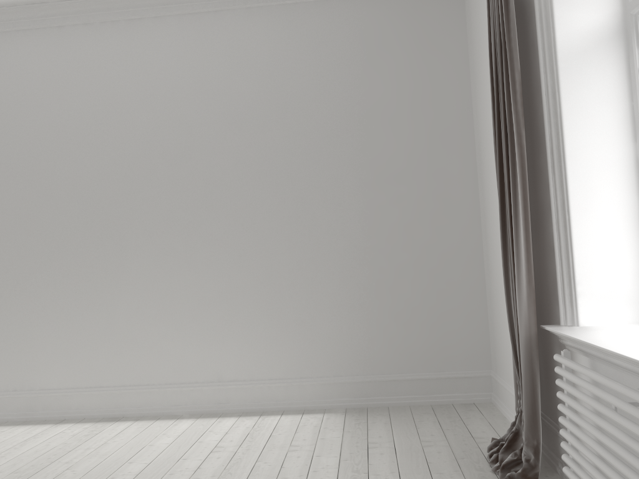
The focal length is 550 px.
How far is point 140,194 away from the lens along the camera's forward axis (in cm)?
402

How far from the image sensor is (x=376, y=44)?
3.92 m

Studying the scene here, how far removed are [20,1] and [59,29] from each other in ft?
0.99

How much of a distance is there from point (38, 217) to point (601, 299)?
3.72m

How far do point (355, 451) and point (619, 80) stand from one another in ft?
7.08

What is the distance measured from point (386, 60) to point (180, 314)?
7.63 ft

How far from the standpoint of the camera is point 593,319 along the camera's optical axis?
88.4 inches

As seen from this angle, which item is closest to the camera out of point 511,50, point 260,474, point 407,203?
point 511,50

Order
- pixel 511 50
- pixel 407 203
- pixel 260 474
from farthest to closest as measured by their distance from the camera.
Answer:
1. pixel 407 203
2. pixel 260 474
3. pixel 511 50

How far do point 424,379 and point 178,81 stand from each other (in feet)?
9.02

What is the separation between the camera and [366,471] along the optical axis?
2634mm

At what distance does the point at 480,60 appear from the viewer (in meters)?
3.53

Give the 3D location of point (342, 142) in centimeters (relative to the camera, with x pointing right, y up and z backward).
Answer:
(17, 69, -391)

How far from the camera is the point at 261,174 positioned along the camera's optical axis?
3949mm

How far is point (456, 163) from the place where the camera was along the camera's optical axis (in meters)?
3.84

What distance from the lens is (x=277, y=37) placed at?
3982mm

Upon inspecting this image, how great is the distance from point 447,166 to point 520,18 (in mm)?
1317

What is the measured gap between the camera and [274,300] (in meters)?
3.90

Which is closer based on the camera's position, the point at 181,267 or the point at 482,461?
the point at 482,461

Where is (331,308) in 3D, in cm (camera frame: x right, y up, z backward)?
(9, -48, -387)

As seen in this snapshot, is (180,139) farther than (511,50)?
Yes

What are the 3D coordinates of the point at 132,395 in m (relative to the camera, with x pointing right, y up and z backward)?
(-1.33, -1.11, -3.95)

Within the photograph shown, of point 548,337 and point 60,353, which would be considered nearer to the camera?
point 548,337
